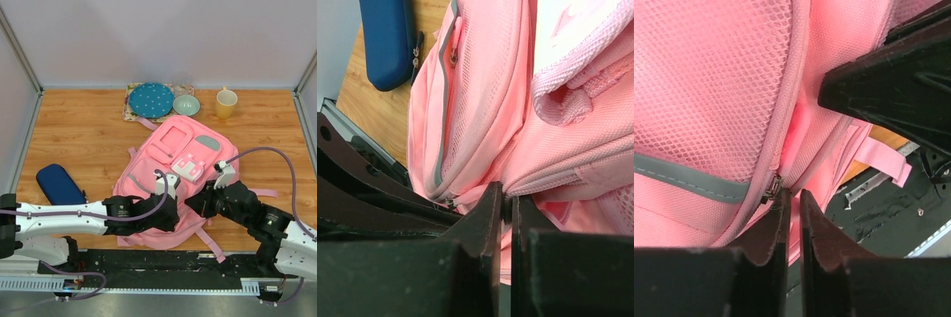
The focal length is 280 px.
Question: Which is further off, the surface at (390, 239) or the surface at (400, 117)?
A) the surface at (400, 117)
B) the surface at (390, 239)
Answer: A)

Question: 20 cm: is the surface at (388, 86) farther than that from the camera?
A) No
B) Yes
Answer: B)

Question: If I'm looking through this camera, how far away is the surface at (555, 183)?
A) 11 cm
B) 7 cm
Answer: A)

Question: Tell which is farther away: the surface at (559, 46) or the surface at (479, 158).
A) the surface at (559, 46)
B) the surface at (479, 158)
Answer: B)

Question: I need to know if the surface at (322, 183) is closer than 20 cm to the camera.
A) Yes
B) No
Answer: A)

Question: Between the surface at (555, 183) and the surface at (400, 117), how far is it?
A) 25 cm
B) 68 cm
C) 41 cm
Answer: C)

